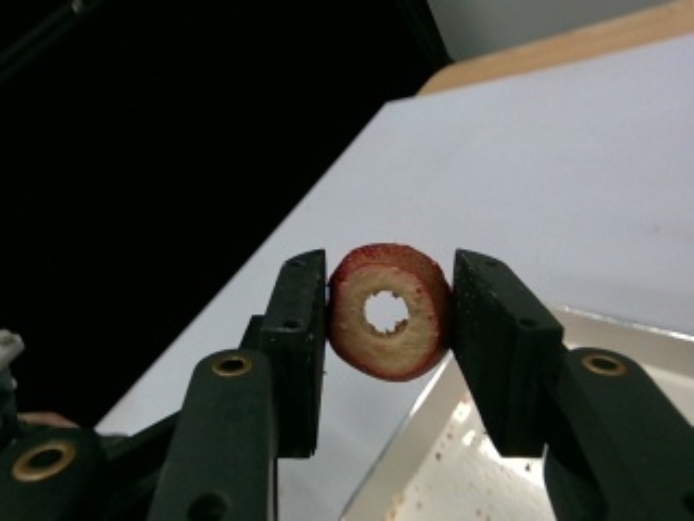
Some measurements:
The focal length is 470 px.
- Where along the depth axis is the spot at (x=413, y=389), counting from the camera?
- The spot at (x=413, y=389) sits about 25.5 cm away.
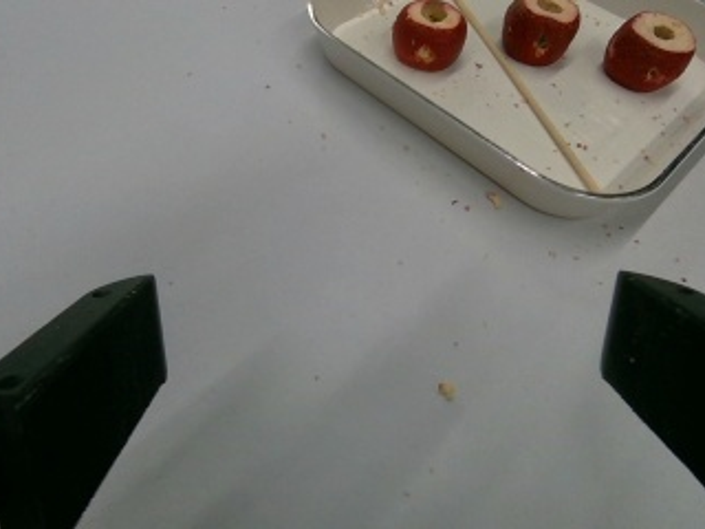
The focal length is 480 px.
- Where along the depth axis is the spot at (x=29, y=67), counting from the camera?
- The spot at (x=29, y=67) sits about 18.1 cm away.
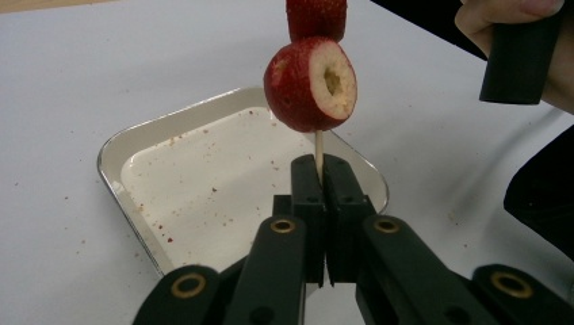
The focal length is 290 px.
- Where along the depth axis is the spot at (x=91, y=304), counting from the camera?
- The spot at (x=91, y=304) sits about 14.3 cm away.
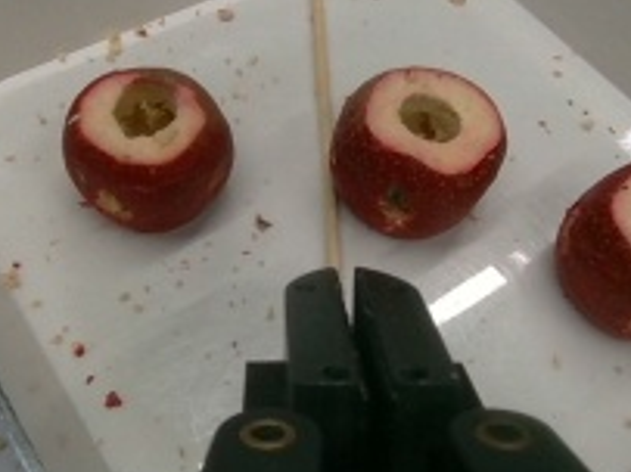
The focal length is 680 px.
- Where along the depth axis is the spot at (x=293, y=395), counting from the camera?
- The spot at (x=293, y=395) sits about 7.4 cm away.
